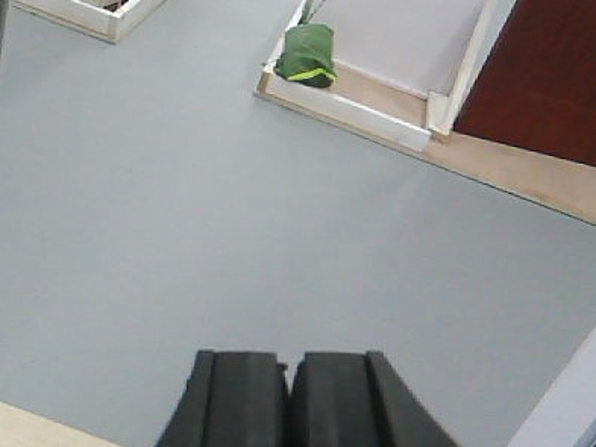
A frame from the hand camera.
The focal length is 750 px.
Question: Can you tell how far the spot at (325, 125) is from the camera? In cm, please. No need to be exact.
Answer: Approximately 255 cm.

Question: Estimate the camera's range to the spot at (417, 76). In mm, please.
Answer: Approximately 2948 mm.

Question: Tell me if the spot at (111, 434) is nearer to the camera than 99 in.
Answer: Yes.

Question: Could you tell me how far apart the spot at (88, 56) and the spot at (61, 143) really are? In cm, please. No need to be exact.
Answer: Approximately 54 cm.

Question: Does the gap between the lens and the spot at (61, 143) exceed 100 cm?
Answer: Yes.

